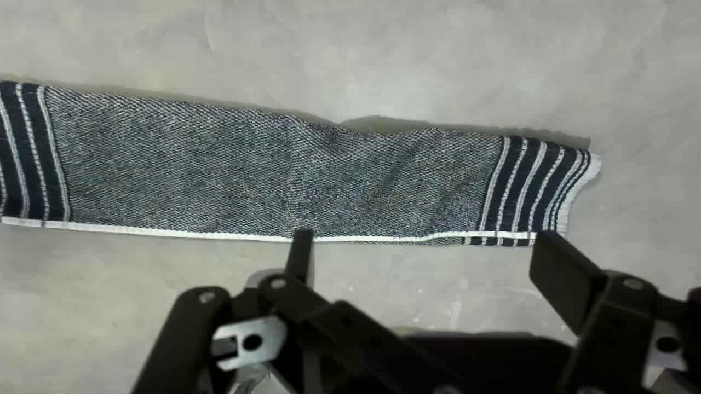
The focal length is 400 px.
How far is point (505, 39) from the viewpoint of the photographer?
1.293ft

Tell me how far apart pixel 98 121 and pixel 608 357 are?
45.0cm

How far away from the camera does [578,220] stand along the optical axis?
0.505 metres

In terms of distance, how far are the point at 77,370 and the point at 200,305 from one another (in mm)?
643

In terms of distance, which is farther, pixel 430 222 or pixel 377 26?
pixel 430 222

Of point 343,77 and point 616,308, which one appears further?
point 343,77

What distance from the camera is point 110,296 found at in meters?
0.521

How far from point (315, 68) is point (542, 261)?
0.306m

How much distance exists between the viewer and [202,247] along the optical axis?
0.491m

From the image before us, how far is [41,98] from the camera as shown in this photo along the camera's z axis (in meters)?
0.382

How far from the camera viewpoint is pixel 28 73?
383mm

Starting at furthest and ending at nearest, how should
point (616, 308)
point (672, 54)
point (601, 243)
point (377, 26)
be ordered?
point (601, 243), point (672, 54), point (377, 26), point (616, 308)

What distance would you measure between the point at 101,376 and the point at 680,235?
83.1cm

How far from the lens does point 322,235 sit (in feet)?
1.543

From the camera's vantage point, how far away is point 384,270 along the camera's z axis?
20.68 inches

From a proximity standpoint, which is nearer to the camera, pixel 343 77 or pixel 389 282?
pixel 343 77

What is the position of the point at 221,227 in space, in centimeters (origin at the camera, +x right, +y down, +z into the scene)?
(-14.9, 3.3, 46.2)

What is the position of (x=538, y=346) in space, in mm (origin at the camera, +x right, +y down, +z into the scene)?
(43, 34, 93)

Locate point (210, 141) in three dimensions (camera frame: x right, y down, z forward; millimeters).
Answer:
(-145, -60, 414)

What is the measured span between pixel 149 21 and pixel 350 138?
214mm

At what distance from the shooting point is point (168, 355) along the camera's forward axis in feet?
0.284

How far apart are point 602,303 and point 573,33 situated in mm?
385

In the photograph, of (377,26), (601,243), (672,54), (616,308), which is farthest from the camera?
(601,243)
